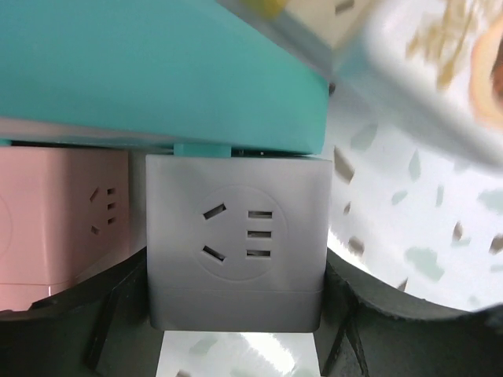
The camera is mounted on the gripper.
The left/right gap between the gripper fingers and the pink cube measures 2.2 inches to the left.
